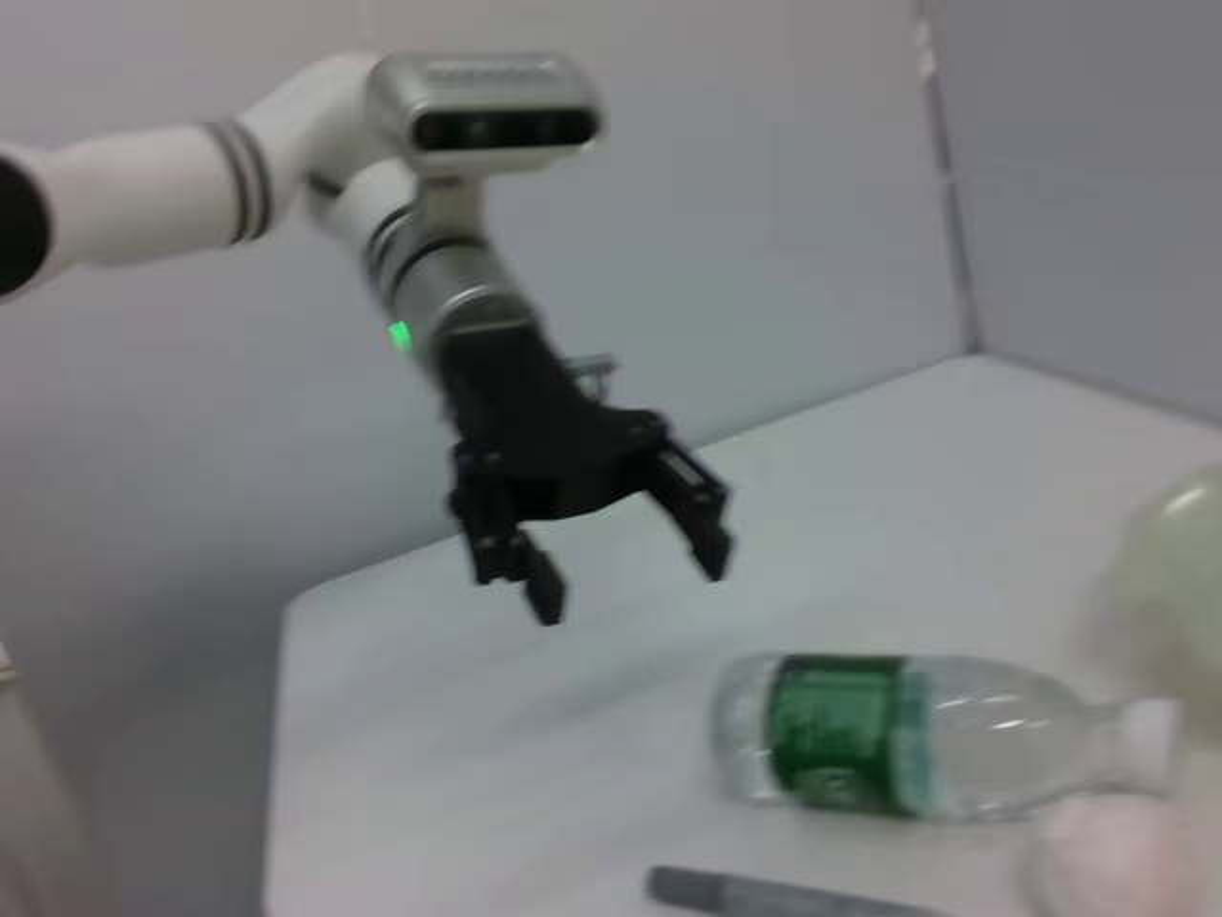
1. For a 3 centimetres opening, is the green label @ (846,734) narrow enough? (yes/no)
No.
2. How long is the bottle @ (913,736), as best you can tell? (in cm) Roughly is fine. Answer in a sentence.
The true length of the bottle @ (913,736), not its pixel size, is 17 centimetres.
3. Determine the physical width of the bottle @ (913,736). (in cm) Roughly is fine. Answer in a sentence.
The bottle @ (913,736) is roughly 6 centimetres across.
